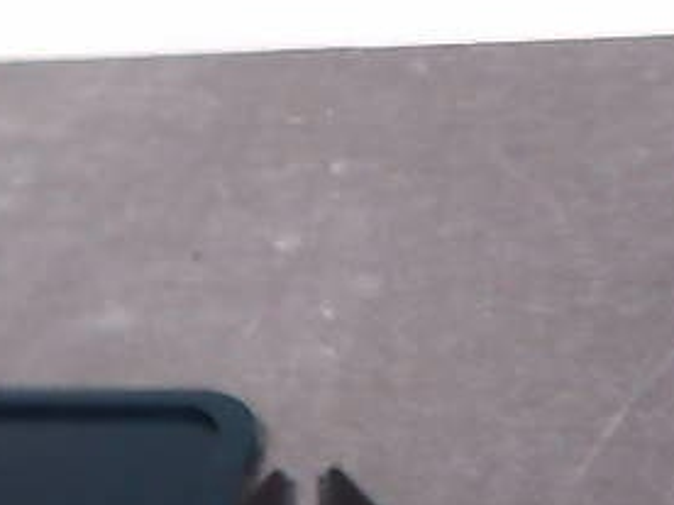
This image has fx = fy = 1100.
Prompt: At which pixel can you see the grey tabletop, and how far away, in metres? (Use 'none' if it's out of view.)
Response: x=599, y=269, 0.454 metres

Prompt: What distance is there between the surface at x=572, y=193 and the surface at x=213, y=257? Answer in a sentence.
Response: That's roughly 0.169 metres.

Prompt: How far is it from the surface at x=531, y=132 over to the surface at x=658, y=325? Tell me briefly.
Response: approx 0.194 metres

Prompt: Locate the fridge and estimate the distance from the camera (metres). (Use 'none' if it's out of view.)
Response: none

